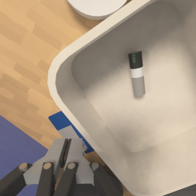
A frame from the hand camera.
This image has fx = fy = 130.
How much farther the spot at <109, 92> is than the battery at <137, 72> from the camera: 2.4 cm.
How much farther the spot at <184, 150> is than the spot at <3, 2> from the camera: 4.1 cm.
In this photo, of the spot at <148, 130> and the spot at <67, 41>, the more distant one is the spot at <148, 130>.
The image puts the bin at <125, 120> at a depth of 18.1 cm.
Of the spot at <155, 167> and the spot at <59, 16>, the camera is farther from the spot at <155, 167>.
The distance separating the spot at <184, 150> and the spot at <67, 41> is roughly 20.2 cm.
